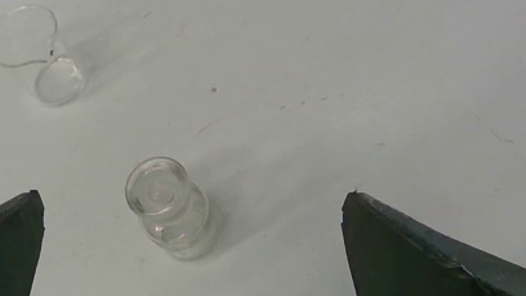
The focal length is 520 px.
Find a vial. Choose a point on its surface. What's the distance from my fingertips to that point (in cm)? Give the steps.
Where the fingertips would meet: at (191, 204), depth ~ 14.9 cm
Vial: at (170, 207), depth ~ 29.2 cm
Ahead = object depth - fingertip depth = 29.2 - 14.9 = 14.3 cm
Right of the fingertips ~ -1.3 cm
Down from the fingertips ~ 1.8 cm
Distance = sqrt(ahead**2 + right**2 + down**2) = sqrt(14.3**2 + (-1.3)**2 + 1.8**2) = 14.5 cm
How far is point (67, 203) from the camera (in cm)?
40.4
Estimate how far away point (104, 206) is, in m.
0.396
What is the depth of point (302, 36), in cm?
42.4
